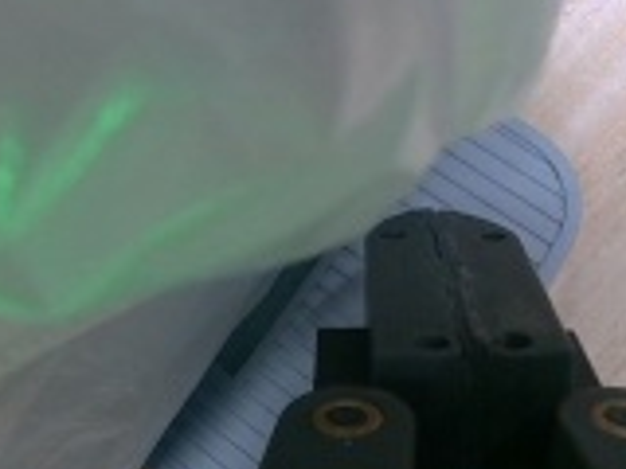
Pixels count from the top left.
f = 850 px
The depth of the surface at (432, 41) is 13.2 cm.
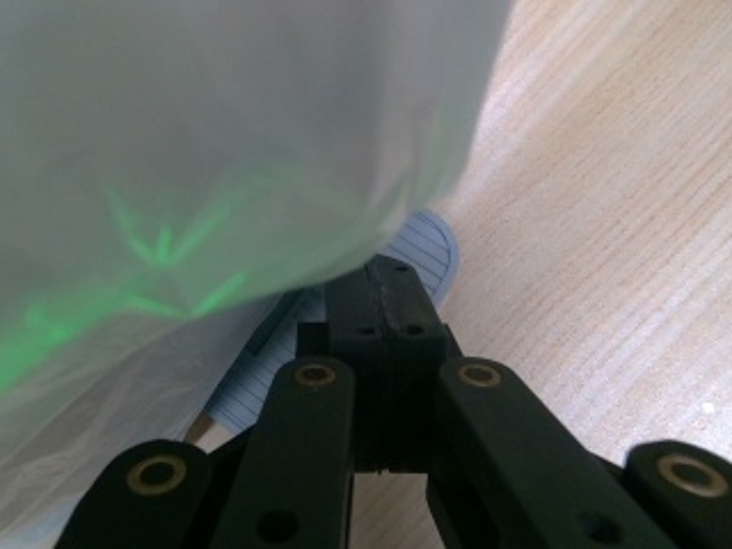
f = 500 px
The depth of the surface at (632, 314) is 11.7 cm.
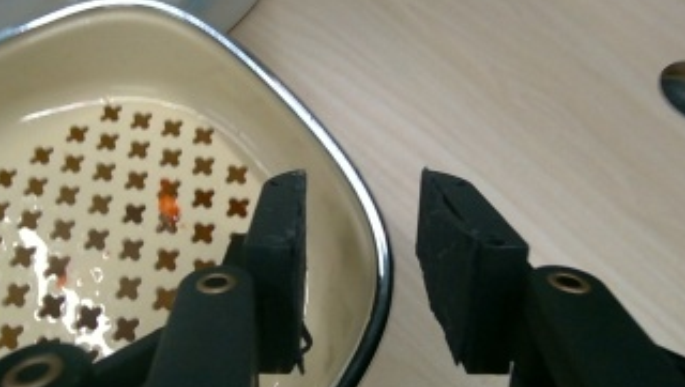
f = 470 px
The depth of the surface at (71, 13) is 14.0 cm.
